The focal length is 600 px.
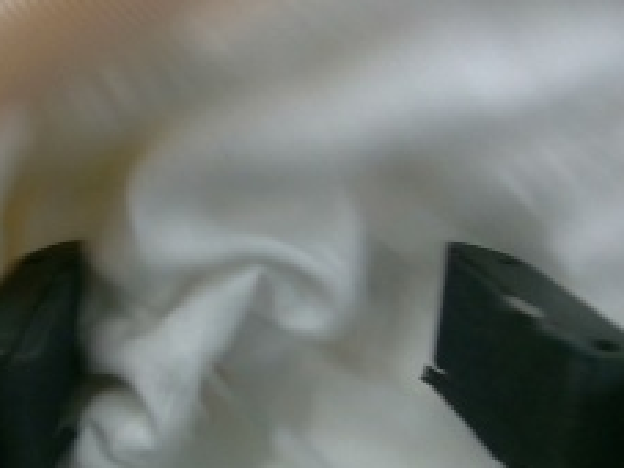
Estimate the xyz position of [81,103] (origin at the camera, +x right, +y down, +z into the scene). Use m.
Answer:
(-0.041, -0.023, 0.102)

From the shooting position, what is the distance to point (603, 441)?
0.077 metres

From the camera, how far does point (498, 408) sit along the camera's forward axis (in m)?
0.088

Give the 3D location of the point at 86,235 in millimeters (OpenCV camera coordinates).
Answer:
(-44, 0, 111)

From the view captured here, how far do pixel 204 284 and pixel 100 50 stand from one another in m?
0.044

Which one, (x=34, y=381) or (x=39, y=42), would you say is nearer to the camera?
(x=34, y=381)

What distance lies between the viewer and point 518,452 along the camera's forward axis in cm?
8.5

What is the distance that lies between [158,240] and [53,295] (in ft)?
0.072

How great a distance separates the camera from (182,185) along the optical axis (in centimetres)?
10.2

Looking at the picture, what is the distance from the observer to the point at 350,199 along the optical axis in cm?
11.1

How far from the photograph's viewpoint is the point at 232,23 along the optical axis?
0.102 meters

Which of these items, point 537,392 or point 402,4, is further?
point 402,4

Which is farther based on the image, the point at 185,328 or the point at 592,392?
the point at 185,328

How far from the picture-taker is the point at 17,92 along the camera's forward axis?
0.317ft

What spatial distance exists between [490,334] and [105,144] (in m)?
0.073

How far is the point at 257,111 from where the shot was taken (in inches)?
4.15

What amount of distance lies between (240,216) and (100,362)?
36mm

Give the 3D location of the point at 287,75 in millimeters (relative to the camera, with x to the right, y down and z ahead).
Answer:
(-5, -29, 110)

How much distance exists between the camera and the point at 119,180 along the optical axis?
0.357 ft

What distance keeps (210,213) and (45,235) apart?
34 millimetres
